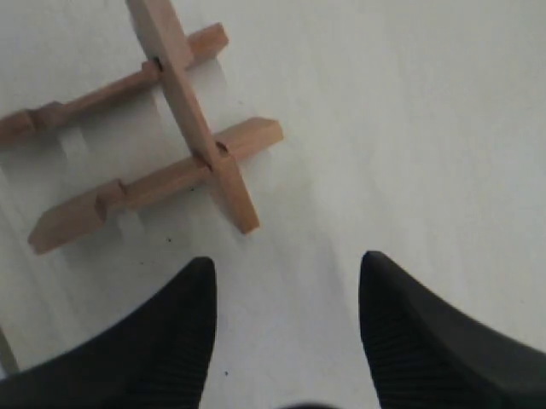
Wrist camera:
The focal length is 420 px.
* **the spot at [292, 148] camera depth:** 16 centimeters
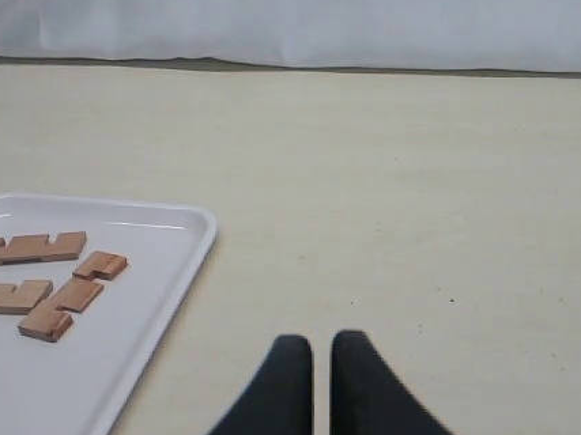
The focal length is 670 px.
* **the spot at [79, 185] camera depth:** 53 centimeters
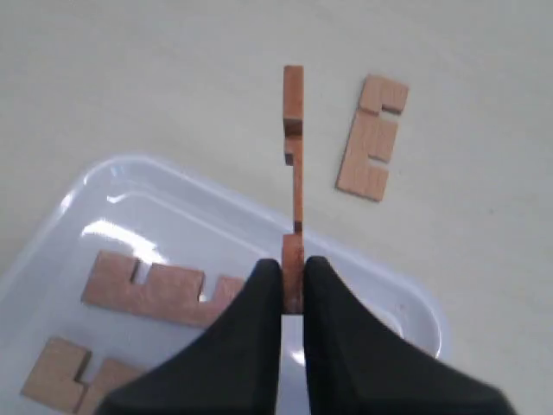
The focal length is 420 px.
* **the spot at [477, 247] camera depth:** 23 centimeters
